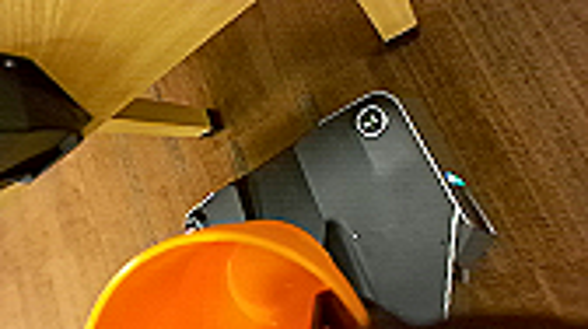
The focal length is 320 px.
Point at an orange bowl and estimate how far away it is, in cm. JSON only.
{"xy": [218, 285], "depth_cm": 16.2}
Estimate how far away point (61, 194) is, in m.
1.81
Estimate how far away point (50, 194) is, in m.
1.88
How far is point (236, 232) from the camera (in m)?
0.12
